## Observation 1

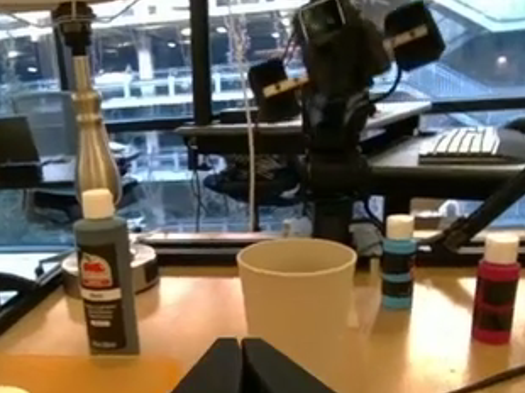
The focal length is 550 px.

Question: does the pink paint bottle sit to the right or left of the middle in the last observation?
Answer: Right

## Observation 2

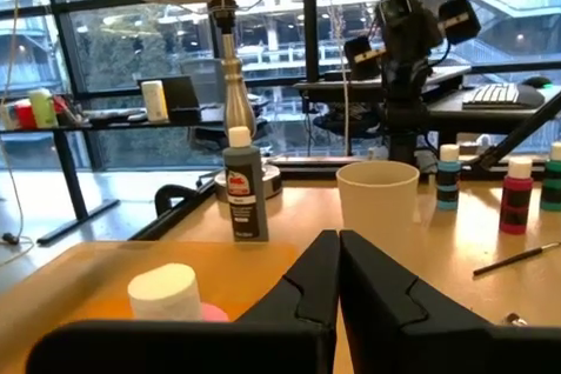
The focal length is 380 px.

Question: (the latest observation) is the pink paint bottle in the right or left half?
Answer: Right

